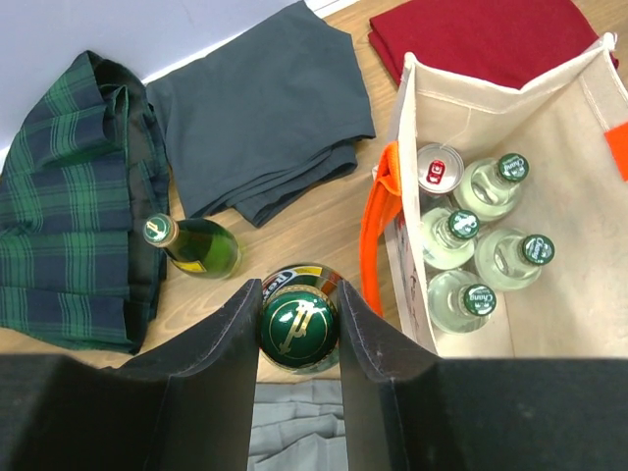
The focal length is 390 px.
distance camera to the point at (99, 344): 46.5cm
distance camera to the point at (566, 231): 36.2cm
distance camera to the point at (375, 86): 54.6cm
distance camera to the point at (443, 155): 38.3cm
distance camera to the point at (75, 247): 47.4cm
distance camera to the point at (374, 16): 56.5cm
